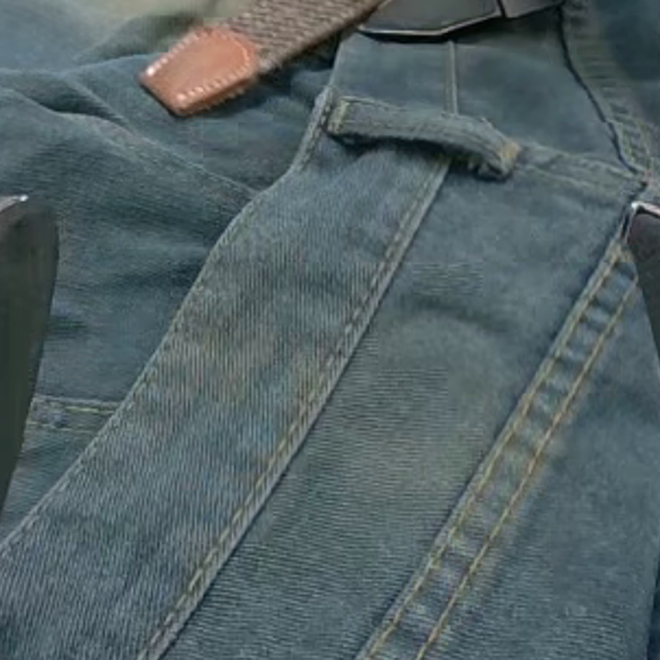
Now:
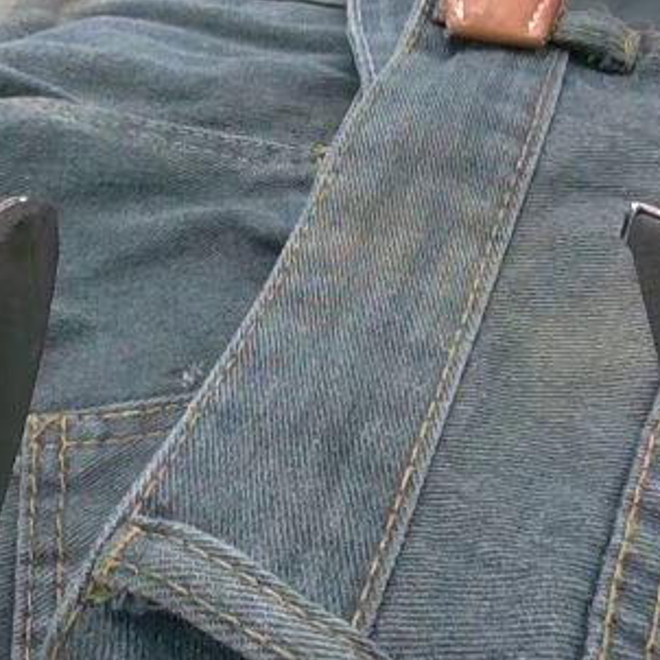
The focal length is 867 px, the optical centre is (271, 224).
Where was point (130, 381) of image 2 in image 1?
[98, 382]
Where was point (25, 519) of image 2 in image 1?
out of view
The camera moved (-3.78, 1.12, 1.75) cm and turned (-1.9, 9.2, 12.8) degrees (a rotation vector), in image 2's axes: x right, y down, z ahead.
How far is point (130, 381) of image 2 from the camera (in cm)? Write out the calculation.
Match in image 1: (98, 382)
Lens distortion: small
Corrected for the turn = (98, 382) rotated by (1.9, -9.2, -12.8) degrees = (-12, 410)
Shift in x = -12 − 130 = -142 px
Pixels from centre = -12 − 271 = -283 px
Depth = (focal length × move right − pixels from centre × move ahead) ÷ shift = (867 × (-3.78) − (-283) × 1.75) ÷ (-142) = (-3277.26 − (-495.25)) ÷ (-142) = -2782.01 ÷ (-142) = 19.6 cm
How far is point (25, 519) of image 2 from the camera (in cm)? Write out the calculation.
Match in image 1: out of view, so can't triangulate
Depth ≈ 17.5 cm
